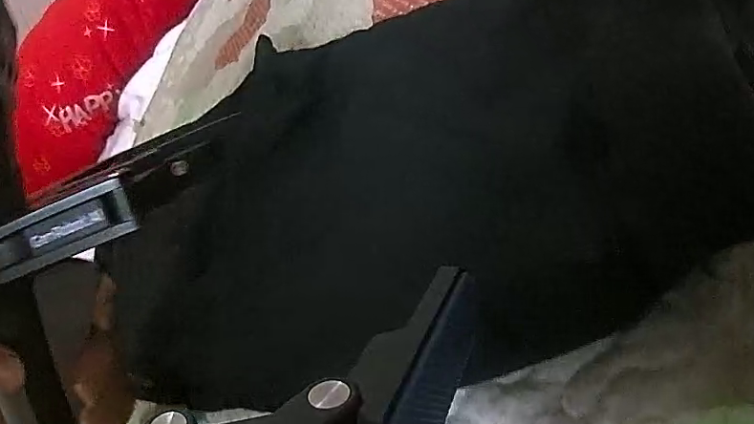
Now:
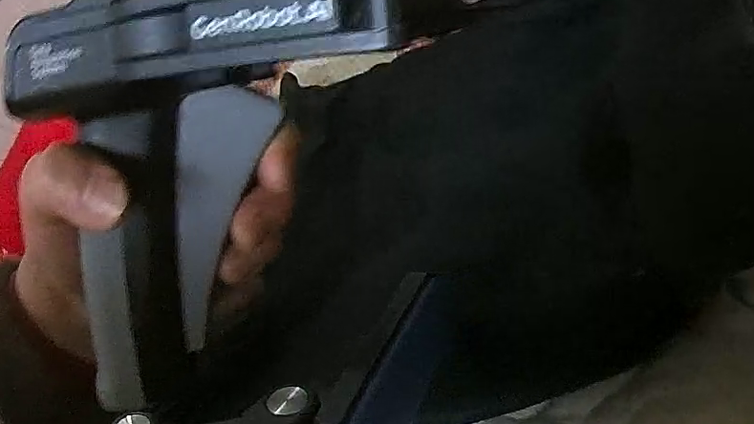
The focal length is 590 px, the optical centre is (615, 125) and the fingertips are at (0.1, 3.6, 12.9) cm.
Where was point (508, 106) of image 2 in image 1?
[488, 83]
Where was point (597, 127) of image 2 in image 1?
[574, 109]
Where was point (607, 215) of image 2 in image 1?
[582, 193]
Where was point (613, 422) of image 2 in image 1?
[590, 388]
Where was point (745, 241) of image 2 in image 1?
[713, 224]
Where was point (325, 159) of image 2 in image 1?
[307, 126]
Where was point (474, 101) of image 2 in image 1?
[452, 77]
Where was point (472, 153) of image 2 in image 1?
[451, 129]
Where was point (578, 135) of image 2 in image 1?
[555, 116]
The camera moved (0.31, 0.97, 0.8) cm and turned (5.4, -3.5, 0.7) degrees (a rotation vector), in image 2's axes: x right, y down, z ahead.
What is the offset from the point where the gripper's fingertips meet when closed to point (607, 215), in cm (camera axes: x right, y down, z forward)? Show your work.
Same point in image 1: (582, 193)
Lens distortion: small
Without the rotation = (582, 193) rotated by (-5.4, 3.5, -0.7) degrees = (619, 250)
Shift in y = 250 − 215 = 35 px
Pixels from centre = 250 − 125 = 125 px
Depth = (focal length × move down − pixels from centre × move ahead) ÷ shift = (590 × 0.97 − 125 × 0.8) ÷ 35 = (572.3 − 100) ÷ 35 = 472.3 ÷ 35 = 13.5 cm
Right of the camera = (x − centre x) × depth ÷ focal length = (607 − 615) × 13.5 ÷ 590 = -0.2 cm
Down from the camera = (y − centre y) × depth ÷ focal length = (215 − 125) × 13.5 ÷ 590 = 2.1 cm
Offset = (right, down, depth) − fingertips = (-0.2, 2.1, 13.5) − (0.1, 3.6, 12.9) = (-0.3, -1.5, 0.6) cm
If I closed now, would that point be between the fingertips? maybe
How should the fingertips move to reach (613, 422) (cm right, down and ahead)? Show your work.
Same point in image 1: (590, 388)
Lens distortion: too large to triangulate
Depth ≈ 11.6 cm
Right of the camera ≈ -0.1 cm
Down from the camera ≈ 6.4 cm
Offset = (right, down, depth) − fingertips = (-0.1, 6.4, 11.6) − (0.1, 3.6, 12.9) = (-0.2, 2.8, -1.3) cm
If I closed now, would that point be between the fingertips? no
